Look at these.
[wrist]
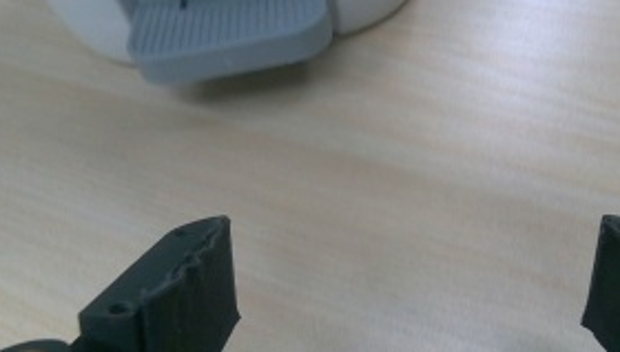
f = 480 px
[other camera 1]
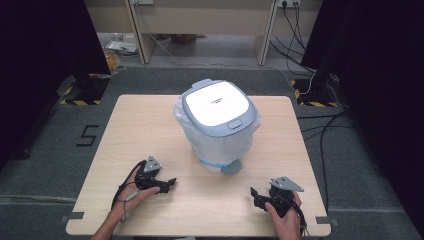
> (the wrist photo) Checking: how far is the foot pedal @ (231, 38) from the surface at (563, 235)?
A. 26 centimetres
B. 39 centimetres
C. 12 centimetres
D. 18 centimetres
C
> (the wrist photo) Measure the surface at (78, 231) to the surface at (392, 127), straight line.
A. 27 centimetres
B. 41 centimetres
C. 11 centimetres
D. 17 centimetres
C
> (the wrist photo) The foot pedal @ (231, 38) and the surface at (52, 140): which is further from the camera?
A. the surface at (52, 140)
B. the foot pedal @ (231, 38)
A
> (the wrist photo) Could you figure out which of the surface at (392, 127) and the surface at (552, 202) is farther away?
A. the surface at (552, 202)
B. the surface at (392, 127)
B
